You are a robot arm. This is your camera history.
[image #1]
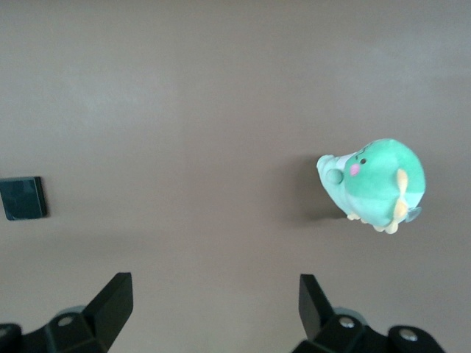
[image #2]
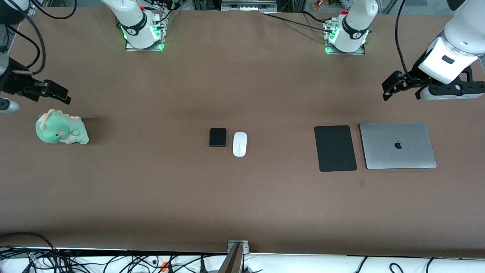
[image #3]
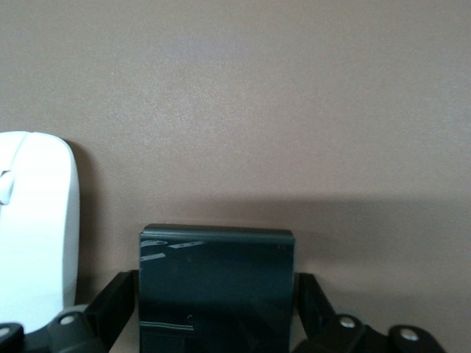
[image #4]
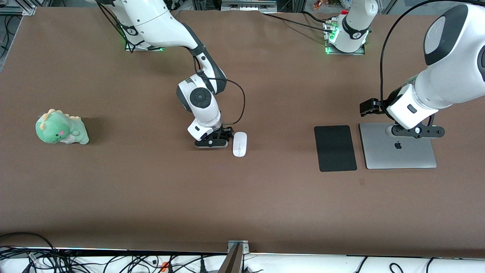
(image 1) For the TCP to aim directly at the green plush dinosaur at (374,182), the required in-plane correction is 19.8 cm to the right and 2.7 cm up.
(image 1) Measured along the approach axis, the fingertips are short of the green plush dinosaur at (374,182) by 22.2 cm.
